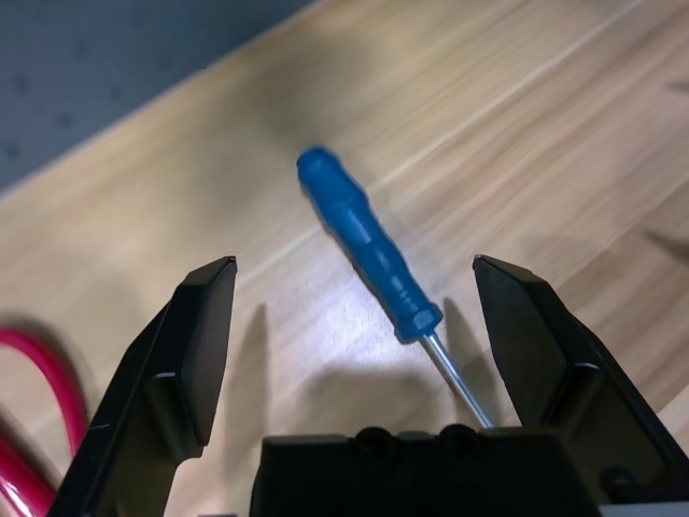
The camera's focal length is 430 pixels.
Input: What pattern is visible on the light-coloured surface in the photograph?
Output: The surface displays a streaked wood-grain pattern.
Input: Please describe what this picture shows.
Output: The picture shows a screwdriver with a blue handle and a metal shaft lying on a light wooden surface between two black gripper jaws, with part of a curved, glossy red object visible at the left edge.
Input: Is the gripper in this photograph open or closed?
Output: The gripper is open.
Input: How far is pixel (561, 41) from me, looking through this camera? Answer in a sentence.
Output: It's about 22.3 centimetres away.
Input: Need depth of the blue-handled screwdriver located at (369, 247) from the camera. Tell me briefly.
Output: 16.8 centimetres.
